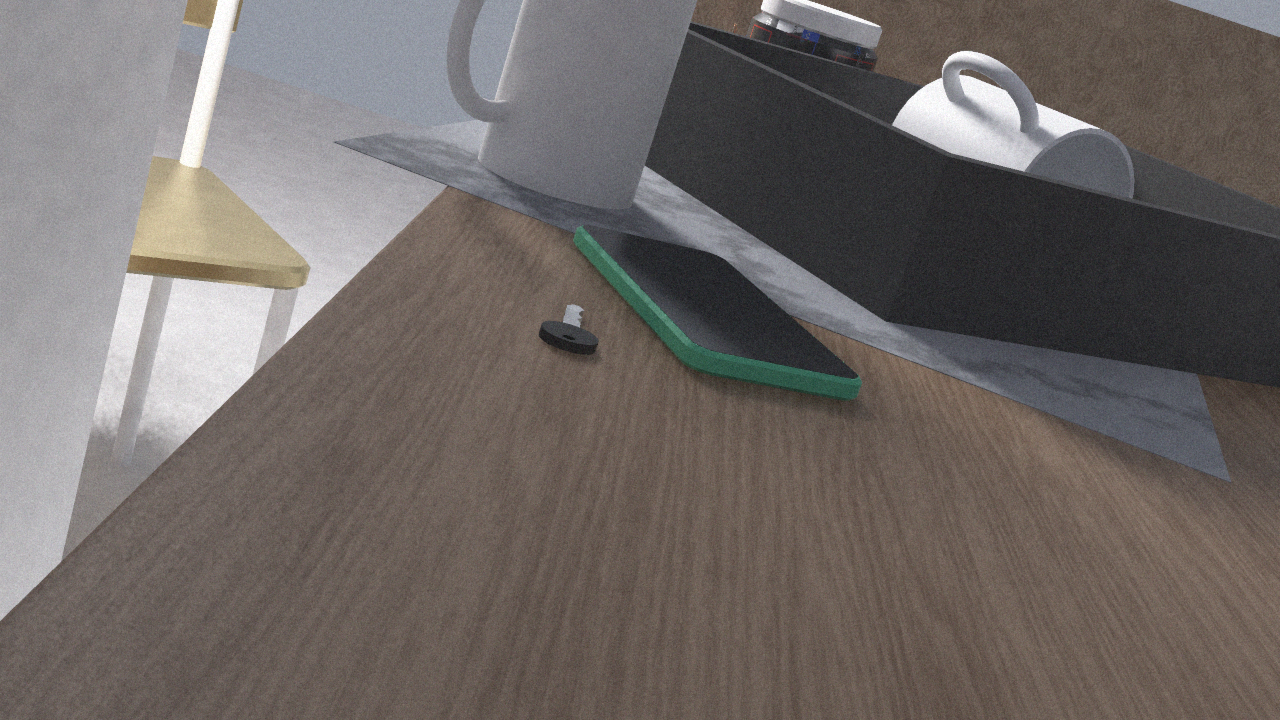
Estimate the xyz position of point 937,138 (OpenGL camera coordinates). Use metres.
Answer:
(0.170, 0.127, -0.895)

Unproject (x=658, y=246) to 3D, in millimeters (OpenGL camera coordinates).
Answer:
(7, 46, -633)

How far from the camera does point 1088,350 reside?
0.738 m

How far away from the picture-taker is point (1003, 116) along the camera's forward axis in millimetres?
872

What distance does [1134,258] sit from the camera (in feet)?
2.388

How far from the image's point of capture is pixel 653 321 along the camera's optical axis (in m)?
0.540

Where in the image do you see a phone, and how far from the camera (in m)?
(715, 315), 0.556 m

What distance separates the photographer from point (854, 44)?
1006 mm

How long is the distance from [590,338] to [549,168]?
215mm

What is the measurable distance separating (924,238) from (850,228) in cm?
4.5

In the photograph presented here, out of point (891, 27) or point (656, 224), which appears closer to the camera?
point (656, 224)

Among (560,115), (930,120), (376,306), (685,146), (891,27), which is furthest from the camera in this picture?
(891,27)

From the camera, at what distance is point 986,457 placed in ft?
1.723

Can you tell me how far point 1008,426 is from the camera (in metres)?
0.572

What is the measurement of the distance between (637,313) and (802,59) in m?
0.435

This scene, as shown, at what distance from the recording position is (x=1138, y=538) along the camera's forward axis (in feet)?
1.615

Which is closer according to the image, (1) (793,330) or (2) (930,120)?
(1) (793,330)

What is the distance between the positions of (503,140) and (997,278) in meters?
0.229
